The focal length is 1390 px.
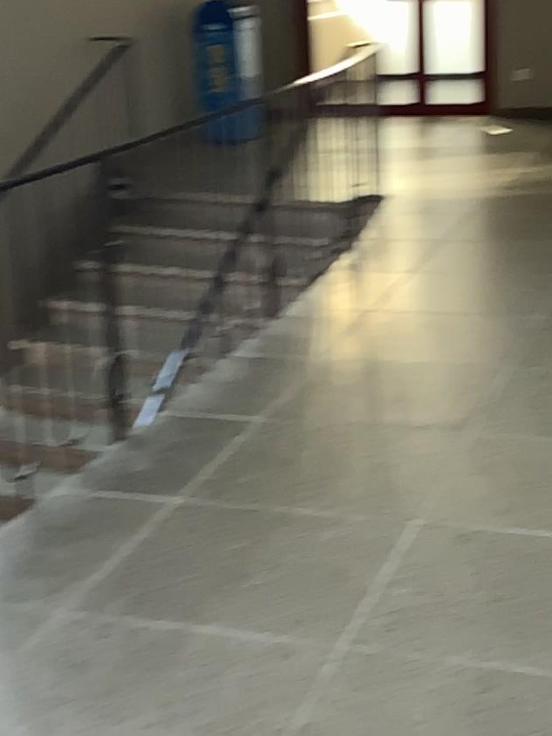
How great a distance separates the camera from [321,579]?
340 centimetres

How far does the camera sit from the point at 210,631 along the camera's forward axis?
3.18 metres

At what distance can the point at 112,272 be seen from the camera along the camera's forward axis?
185 inches

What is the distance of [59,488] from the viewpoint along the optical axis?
13.0ft

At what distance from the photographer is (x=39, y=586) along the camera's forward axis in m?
3.44

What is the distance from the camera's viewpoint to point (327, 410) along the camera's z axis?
14.9 feet

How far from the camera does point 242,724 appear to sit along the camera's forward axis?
281 centimetres

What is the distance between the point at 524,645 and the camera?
9.98 feet
